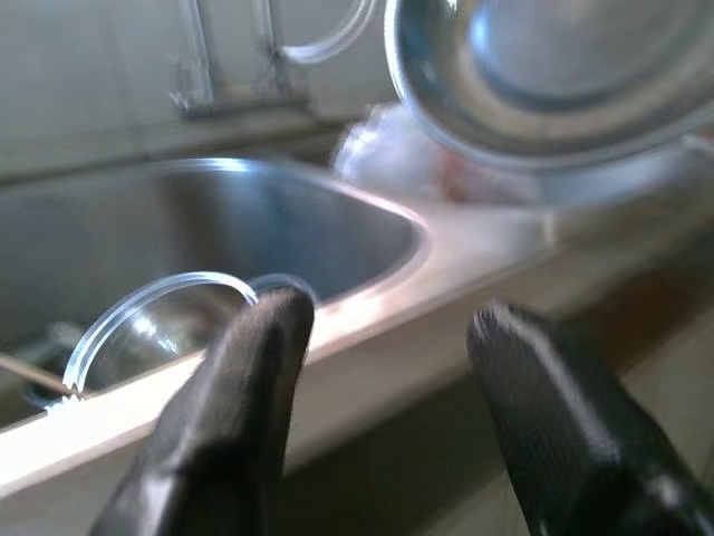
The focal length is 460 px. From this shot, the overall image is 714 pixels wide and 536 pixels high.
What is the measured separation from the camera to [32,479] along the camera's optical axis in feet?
0.446

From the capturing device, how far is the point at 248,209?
53.8cm

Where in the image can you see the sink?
(224, 225)

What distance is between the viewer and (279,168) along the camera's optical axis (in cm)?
50.4

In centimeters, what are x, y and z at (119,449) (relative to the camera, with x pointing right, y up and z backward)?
(-7.6, -5.7, -14.3)

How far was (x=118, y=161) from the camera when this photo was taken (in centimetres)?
58.2

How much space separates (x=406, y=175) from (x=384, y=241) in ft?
0.203

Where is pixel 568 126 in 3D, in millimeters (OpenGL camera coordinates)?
(109, 74, -236)

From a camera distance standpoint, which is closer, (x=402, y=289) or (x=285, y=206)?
(x=402, y=289)

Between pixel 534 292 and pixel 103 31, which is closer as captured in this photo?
pixel 534 292

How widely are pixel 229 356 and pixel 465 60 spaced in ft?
0.814

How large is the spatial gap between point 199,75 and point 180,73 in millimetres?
23

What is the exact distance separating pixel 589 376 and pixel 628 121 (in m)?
0.195

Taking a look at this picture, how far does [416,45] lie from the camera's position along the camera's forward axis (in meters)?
0.255

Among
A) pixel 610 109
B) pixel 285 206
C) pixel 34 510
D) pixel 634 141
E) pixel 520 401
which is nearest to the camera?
pixel 520 401

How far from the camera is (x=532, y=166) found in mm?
212

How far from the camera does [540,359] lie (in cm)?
7.2

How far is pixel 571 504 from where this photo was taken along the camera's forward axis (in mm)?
62
